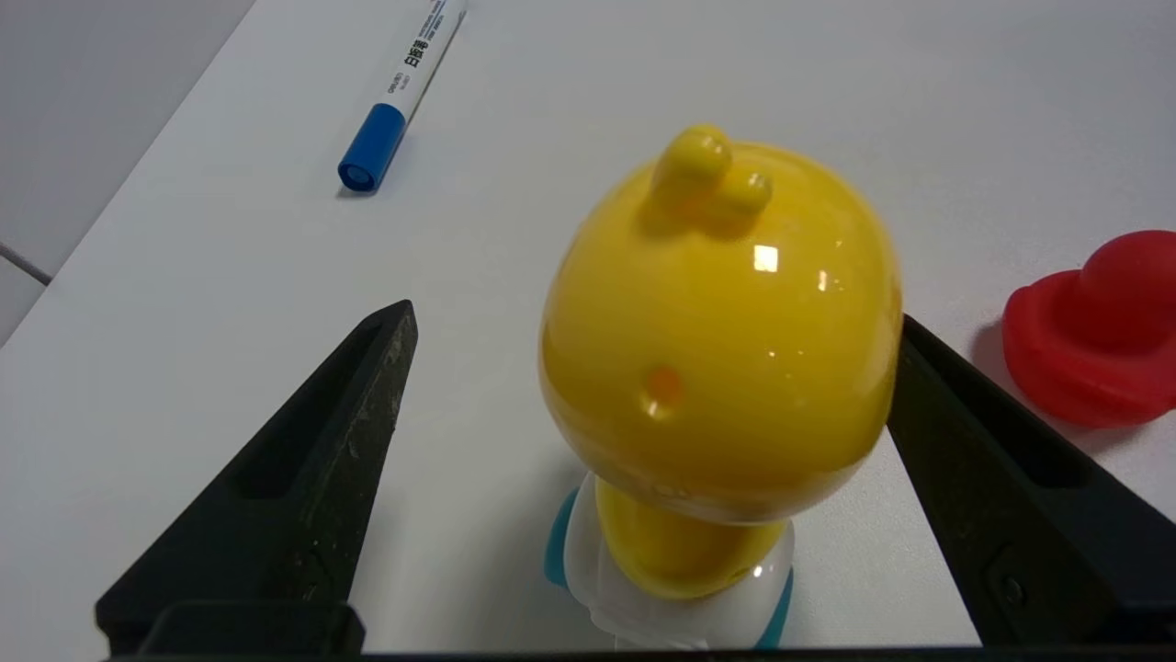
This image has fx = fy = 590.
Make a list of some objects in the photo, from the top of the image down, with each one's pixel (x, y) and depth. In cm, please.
blue and white marker: [363, 167], 23.7 cm
yellow duck figurine: [719, 338], 6.8 cm
red plastic toy: [1094, 345], 14.9 cm

